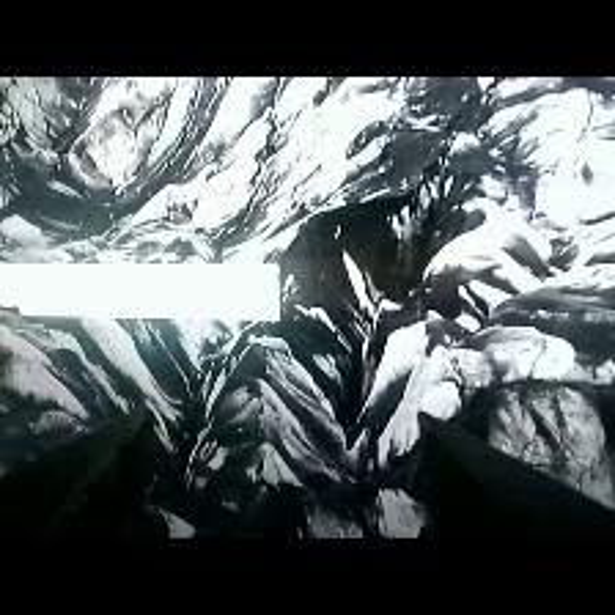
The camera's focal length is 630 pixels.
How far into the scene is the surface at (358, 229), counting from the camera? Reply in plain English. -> The surface at (358, 229) sits 12.1 in from the camera.
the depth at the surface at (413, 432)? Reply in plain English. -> The picture puts the surface at (413, 432) at a depth of 13.0 in.
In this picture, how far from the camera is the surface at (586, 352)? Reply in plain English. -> From the viewpoint of this photo, the surface at (586, 352) is 11.8 in away.
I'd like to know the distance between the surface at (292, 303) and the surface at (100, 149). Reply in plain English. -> A straight line from the surface at (292, 303) to the surface at (100, 149) would be 5.0 in long.
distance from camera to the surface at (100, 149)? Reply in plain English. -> Along the camera's viewing axis, the surface at (100, 149) is 12.7 in out.
